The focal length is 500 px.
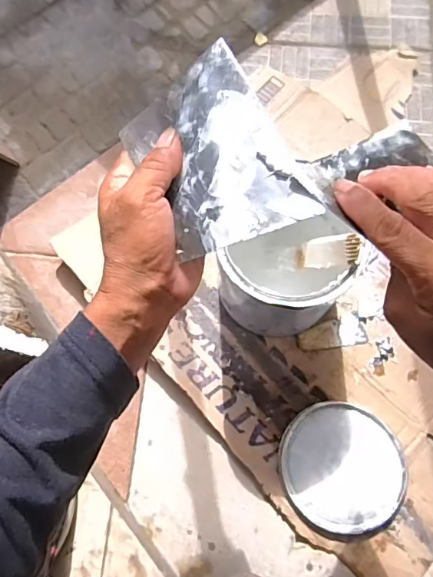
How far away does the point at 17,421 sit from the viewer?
0.30 m

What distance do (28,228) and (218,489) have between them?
1.554 feet

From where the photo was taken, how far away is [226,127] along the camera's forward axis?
1.083ft

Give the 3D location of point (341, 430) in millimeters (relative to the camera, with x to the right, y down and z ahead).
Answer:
(160, 182, 655)

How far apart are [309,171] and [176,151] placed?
0.09 m

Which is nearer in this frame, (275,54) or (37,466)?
(37,466)

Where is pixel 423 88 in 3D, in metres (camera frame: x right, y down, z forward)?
(0.339, -0.328, 0.802)

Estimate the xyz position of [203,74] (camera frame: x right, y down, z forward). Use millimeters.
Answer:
(-10, -152, 345)

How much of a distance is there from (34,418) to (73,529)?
396 millimetres

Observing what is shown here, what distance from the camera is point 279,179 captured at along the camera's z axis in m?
0.31

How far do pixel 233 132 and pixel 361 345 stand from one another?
1.488ft

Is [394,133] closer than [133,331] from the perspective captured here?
No

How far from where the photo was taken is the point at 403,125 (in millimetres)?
386

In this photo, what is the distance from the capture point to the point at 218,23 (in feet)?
2.79

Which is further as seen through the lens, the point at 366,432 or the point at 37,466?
the point at 366,432

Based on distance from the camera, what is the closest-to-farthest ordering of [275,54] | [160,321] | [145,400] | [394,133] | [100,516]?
[160,321]
[394,133]
[100,516]
[145,400]
[275,54]

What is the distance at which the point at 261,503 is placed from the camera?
65.3 cm

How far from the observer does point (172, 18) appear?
0.87 m

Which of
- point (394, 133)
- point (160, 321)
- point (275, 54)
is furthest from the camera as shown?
point (275, 54)

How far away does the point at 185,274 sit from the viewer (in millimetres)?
332

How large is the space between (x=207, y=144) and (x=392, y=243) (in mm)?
138

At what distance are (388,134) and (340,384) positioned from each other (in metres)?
0.40

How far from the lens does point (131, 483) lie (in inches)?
26.40
